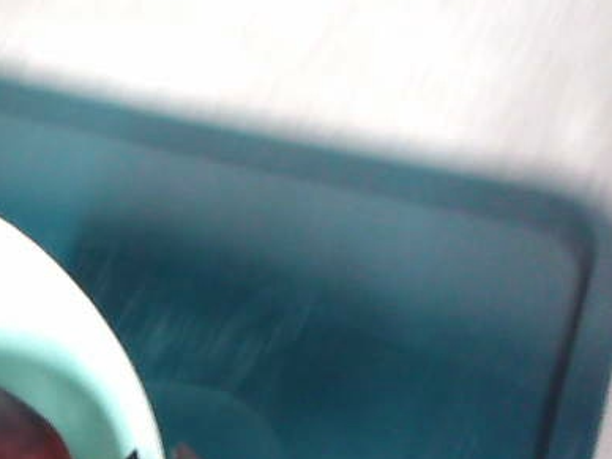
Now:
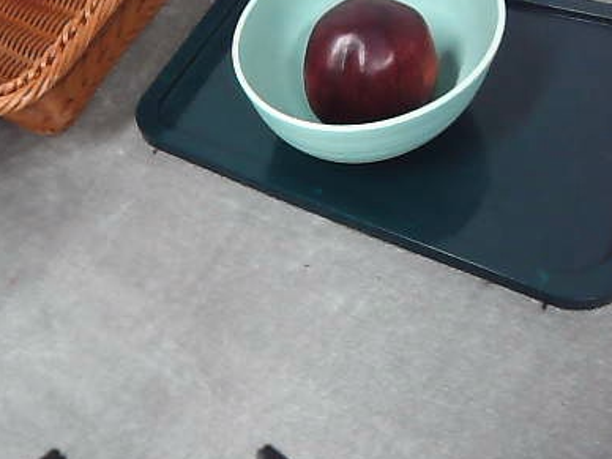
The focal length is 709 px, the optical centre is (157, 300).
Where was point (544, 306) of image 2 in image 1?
out of view
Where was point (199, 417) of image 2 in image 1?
out of view
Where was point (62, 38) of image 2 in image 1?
out of view
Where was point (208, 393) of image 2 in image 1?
out of view
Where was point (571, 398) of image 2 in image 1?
out of view
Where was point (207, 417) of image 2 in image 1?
out of view
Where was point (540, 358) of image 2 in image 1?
out of view
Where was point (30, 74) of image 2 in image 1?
out of view
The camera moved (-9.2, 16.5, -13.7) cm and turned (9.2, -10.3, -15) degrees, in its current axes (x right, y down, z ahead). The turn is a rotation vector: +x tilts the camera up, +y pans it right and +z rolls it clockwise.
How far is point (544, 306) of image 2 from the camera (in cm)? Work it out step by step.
In image 1: out of view, so can't triangulate
Estimated depth ≈ 30.4 cm
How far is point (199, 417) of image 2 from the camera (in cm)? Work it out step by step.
In image 1: out of view, so can't triangulate
Estimated depth ≈ 32.8 cm
